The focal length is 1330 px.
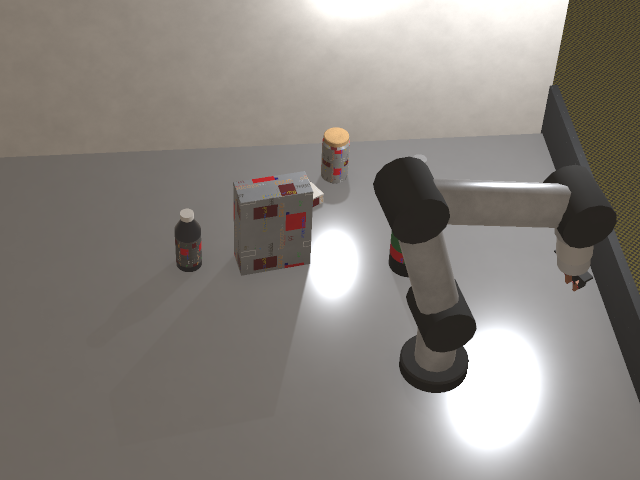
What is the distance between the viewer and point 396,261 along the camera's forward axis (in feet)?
9.73

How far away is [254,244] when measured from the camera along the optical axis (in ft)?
9.56

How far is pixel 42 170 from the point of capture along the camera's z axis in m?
3.20

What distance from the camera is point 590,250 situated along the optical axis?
2610mm

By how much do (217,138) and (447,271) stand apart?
0.98 m

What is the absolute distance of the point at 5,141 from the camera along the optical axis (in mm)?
3262

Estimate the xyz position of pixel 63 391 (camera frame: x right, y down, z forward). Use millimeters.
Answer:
(-523, 309, 2716)

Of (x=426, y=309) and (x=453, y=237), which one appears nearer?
(x=426, y=309)

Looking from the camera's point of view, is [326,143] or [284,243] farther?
[326,143]

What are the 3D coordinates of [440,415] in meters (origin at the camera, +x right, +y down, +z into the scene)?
(0.245, 0.356, 2.705)

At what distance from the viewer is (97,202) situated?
3128mm

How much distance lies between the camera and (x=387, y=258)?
3.03 meters

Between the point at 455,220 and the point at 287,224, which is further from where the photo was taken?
the point at 287,224

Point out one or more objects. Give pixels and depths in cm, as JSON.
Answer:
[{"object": "bottle", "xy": [188, 242], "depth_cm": 291.0}]

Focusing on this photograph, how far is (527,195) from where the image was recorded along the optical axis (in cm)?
247.0

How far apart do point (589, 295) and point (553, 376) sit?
0.26 metres

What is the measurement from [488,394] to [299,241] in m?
0.54

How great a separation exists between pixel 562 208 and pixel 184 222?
33.38 inches
